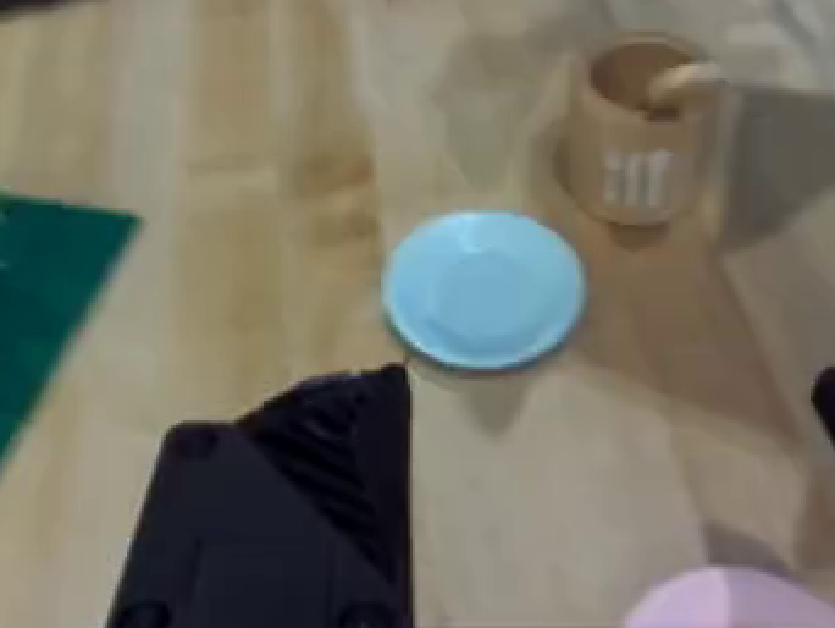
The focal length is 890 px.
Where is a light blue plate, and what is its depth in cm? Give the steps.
Location: (482, 279)
Opposite edges: (384, 290), (584, 290)
Size in the image = 584 - 384 = 200 px
Real size ~ 8.0 cm
Depth = focal length * real size / size in the image = 890 * 8.0 / 200 = 35.6 cm
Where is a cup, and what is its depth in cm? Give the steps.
Location: (650, 81)
Opposite edges: (629, 222), (656, 31)
Size in the image = sqrt((656 - 629)**2 + (222 - 31)**2) = 193 px
Real size ~ 7.8 cm
Depth = focal length * real size / size in the image = 890 * 7.8 / 193 = 36.0 cm
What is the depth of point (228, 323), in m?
0.37
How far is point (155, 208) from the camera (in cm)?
41.6
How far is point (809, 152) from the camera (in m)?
0.40
